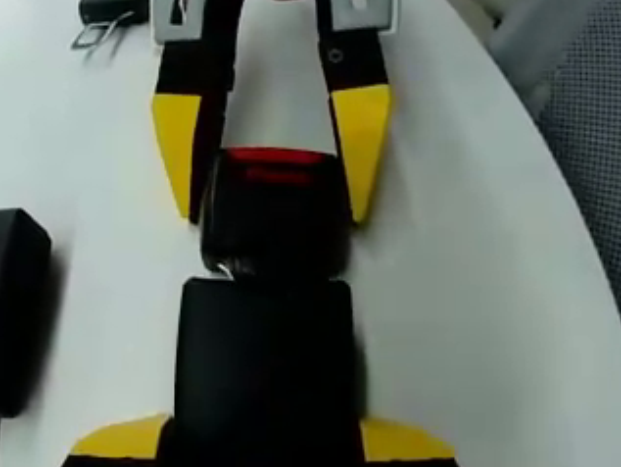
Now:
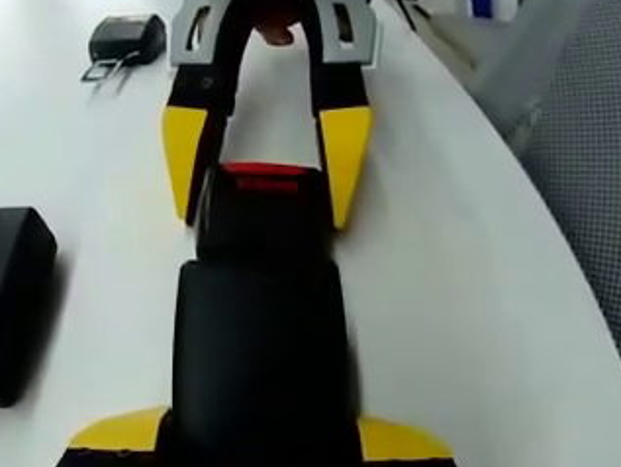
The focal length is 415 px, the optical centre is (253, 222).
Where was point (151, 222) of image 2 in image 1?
[150, 209]
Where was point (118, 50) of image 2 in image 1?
[110, 11]
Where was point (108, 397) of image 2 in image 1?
[112, 403]
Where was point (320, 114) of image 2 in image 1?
[333, 94]
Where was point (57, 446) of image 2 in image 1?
[60, 453]
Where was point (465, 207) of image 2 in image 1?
[484, 187]
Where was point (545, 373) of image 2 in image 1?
[556, 375]
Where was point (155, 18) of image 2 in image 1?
out of view
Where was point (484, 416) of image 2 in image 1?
[491, 422]
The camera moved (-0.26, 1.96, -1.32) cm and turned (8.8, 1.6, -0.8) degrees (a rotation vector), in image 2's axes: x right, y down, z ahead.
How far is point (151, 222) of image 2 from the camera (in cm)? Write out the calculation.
In image 1: (150, 209)
Lens distortion: small
Without the rotation = (150, 209) rotated by (-8.8, -1.6, 0.8) degrees = (137, 272)
Disparity in y = 272 - 222 = 50 px
Pixels from centre = 272 - 222 = 50 px
Depth = (focal length * move down - pixels from centre * move ahead) / disparity = (415 * 1.96 - 50 * (-1.32)) / 50 = (813.4 - (-66)) / 50 = 879.4 / 50 = 17.6 cm
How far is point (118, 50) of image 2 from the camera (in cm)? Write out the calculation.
In image 1: (110, 11)
Lens distortion: too large to triangulate
Depth by eye ≈ 26.4 cm
